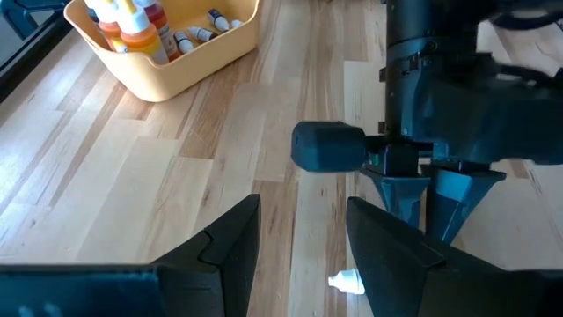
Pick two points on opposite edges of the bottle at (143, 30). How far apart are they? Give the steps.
Actual size: about 3.4 cm
Edges: (122, 40), (155, 26)
Apparent size = sqrt((155 - 122)^2 + (40 - 26)^2) = 36 px
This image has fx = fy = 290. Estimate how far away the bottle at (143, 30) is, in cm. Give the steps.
Distance = focal length * actual size / apparent size = 290 * 3.4 / 36 = 27.4 cm
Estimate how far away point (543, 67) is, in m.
0.37
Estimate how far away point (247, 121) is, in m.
0.32
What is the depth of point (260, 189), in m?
0.27
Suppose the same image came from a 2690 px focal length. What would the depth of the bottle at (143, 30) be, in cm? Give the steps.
Distance = focal length * actual size / apparent size = 2690 * 3.4 / 36 = 254.1 cm
